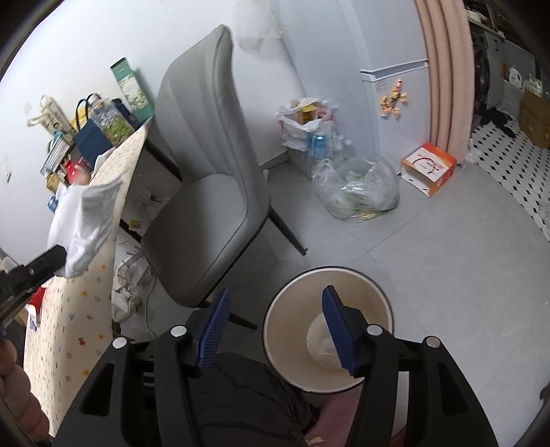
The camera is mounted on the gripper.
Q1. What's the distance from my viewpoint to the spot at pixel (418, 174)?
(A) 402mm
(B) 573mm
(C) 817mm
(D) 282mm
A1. C

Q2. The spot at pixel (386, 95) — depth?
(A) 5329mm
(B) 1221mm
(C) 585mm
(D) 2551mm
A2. C

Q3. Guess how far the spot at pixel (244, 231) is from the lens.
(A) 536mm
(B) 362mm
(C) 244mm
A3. A

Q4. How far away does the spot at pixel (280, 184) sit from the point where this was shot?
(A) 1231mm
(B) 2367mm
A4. A

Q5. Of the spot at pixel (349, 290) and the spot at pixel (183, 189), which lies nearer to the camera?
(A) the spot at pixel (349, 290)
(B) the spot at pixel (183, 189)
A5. A

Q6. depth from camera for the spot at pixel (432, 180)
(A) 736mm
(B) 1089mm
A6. A

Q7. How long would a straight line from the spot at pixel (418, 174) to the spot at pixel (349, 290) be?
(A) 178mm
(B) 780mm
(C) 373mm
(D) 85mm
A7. B

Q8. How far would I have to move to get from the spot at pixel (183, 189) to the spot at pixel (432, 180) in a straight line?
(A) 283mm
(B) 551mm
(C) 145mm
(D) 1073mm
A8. D

